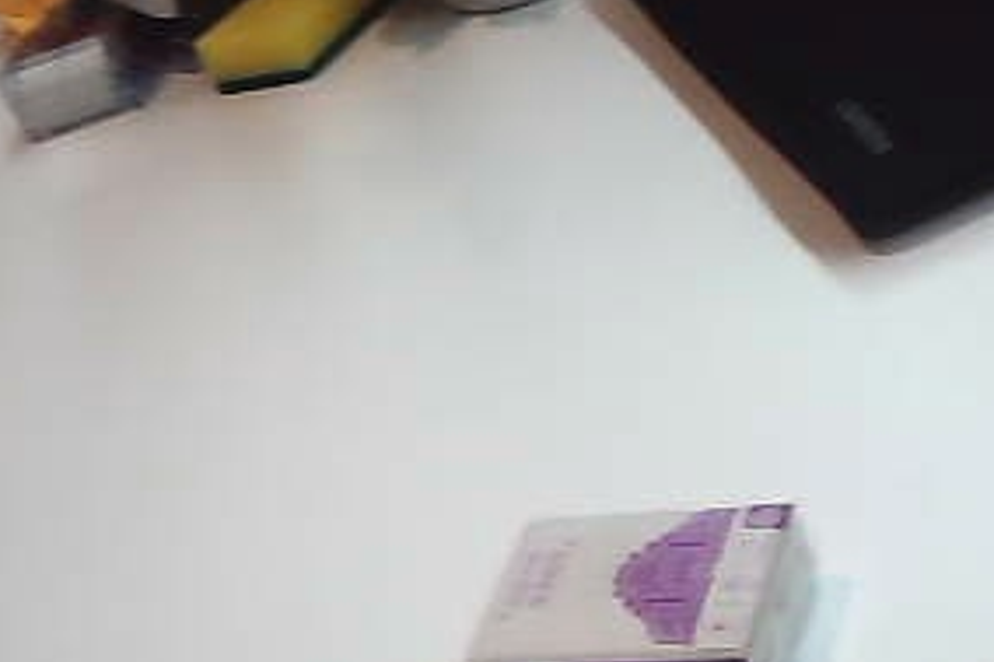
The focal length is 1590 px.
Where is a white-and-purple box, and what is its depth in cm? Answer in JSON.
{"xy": [649, 614], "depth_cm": 37.7}
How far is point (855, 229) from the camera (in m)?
0.523
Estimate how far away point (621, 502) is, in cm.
46.5
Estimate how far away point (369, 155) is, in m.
0.739
